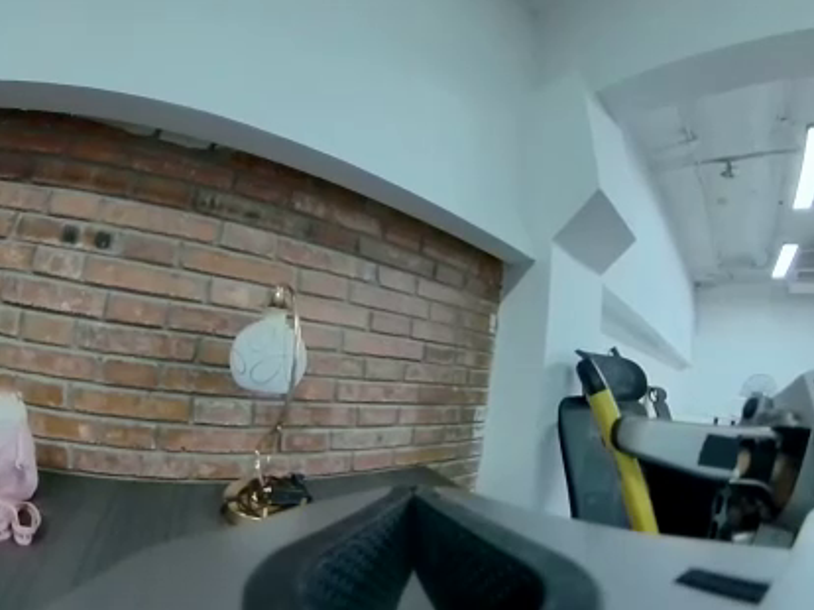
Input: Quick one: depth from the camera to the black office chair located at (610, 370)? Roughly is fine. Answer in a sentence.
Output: The black office chair located at (610, 370) appears at a camera distance of 828 mm.
